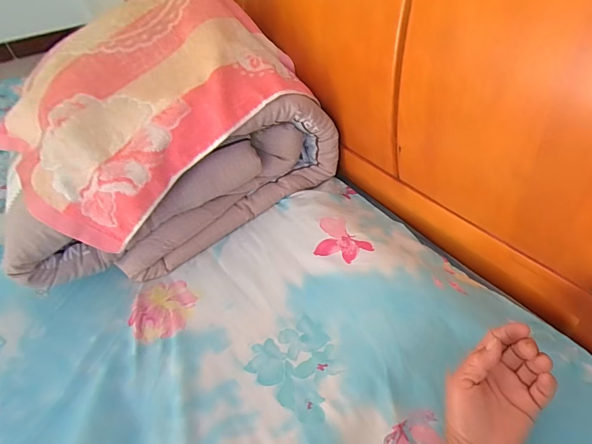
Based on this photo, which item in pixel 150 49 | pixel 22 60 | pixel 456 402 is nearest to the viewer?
pixel 456 402

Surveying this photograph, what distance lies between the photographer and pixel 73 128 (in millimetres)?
535

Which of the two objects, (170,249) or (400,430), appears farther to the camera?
(170,249)

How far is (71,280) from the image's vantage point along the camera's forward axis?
1.932 ft

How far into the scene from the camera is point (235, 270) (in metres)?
0.58

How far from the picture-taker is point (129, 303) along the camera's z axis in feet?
1.89

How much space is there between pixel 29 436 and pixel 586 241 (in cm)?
63.2

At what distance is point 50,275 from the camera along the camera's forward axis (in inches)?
21.96

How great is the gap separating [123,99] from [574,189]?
1.865 feet

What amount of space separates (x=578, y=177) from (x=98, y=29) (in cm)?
66.7

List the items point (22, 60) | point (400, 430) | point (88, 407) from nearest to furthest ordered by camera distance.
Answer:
point (400, 430), point (88, 407), point (22, 60)

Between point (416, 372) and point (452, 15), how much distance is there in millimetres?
400

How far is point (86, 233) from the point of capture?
20.67 inches

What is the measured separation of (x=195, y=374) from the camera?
0.47 metres

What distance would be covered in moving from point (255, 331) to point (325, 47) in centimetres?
42.5

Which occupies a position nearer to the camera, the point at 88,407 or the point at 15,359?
the point at 88,407

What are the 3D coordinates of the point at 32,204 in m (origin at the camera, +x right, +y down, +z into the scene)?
(-0.319, -0.022, 0.522)

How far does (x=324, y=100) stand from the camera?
656 mm

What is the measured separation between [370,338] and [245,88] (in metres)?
0.39

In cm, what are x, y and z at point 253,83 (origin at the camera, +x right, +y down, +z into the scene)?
(-5.8, -20.1, 56.7)

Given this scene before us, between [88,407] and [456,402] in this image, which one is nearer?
[456,402]

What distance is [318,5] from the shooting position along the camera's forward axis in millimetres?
571

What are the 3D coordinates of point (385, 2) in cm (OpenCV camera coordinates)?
(11.3, -27.4, 46.5)
